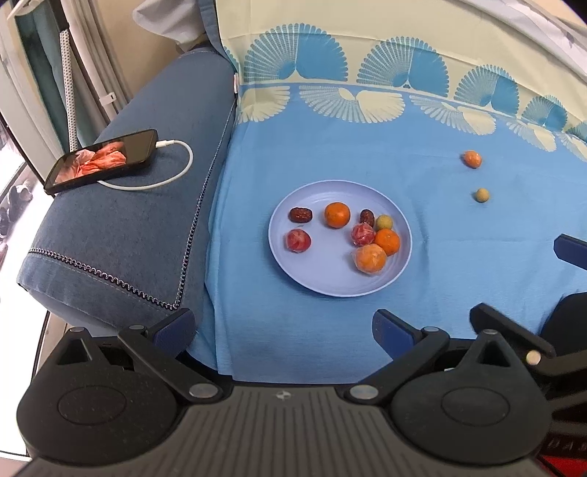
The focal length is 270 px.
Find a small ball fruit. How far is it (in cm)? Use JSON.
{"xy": [363, 234], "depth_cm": 35.4}
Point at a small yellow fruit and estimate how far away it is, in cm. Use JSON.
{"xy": [481, 196], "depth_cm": 40.0}
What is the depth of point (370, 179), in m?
0.458
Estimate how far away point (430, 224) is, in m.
0.389
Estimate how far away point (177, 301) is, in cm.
27.9
